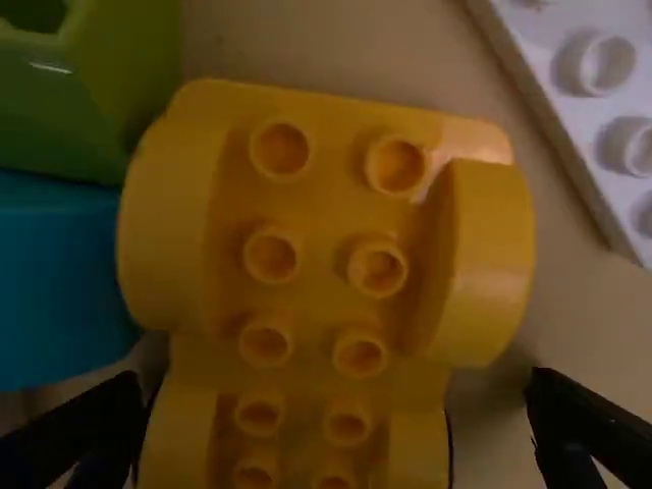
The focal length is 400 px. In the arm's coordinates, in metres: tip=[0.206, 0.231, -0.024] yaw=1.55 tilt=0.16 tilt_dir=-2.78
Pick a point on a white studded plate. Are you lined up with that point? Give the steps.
White studded plate: pixel (601, 132)
Spot straight below the gripper: (336, 392)
Offset right in the image ≈ 0.047 m
Offset up in the image ≈ 0.060 m
Image right, in the arm's axes = (cos(yaw), sin(yaw)) = (cos(1.55), sin(1.55)) = (0.021, 1.000)
Image up, in the arm's axes = (-sin(yaw), cos(yaw)) = (-1.000, 0.021)
Move = offset right · image right + offset up · image up = 0.047 · (0.021, 1.000) + 0.060 · (-1.000, 0.021) = (-0.059, 0.048) m
Target = tip + move = (0.206, 0.231) + (-0.059, 0.048) = (0.147, 0.279) m
Length of the move = √((-0.059)² + 0.048²) = 0.076 m
Lined up (within 0.02 m)? 0.076 ≥ 0.02, so no
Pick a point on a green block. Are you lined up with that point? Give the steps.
Green block: pixel (92, 103)
Spot straight below the gripper: (336, 392)
Offset right in the image ≈ -0.028 m
Offset up in the image ≈ 0.064 m
Image right, in the arm's axes = (cos(yaw), sin(yaw)) = (cos(1.55), sin(1.55)) = (0.021, 1.000)
Image up, in the arm's axes = (-sin(yaw), cos(yaw)) = (-1.000, 0.021)
Move = offset right · image right + offset up · image up = -0.028 · (0.021, 1.000) + 0.064 · (-1.000, 0.021) = (-0.065, -0.027) m
Target = tip + move = (0.206, 0.231) + (-0.065, -0.027) = (0.141, 0.204) m
Length of the move = √((-0.065)² + (-0.027)²) = 0.070 m
Lined up (within 0.02 m)? 0.070 ≥ 0.02, so no
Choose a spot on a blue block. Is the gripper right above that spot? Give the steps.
Blue block: pixel (61, 285)
Spot straight below the gripper: (336, 392)
Offset right in the image ≈ -0.041 m
Offset up in the image ≈ 0.038 m
Image right, in the arm's axes = (cos(yaw), sin(yaw)) = (cos(1.55), sin(1.55)) = (0.021, 1.000)
Image up, in the arm's axes = (-sin(yaw), cos(yaw)) = (-1.000, 0.021)
Move = offset right · image right + offset up · image up = -0.041 · (0.021, 1.000) + 0.038 · (-1.000, 0.021) = (-0.039, -0.040) m
Target = tip + move = (0.206, 0.231) + (-0.039, -0.040) = (0.167, 0.191) m
Length of the move = √((-0.039)² + (-0.040)²) = 0.056 m
Lined up (within 0.02 m)? 0.056 ≥ 0.02, so no
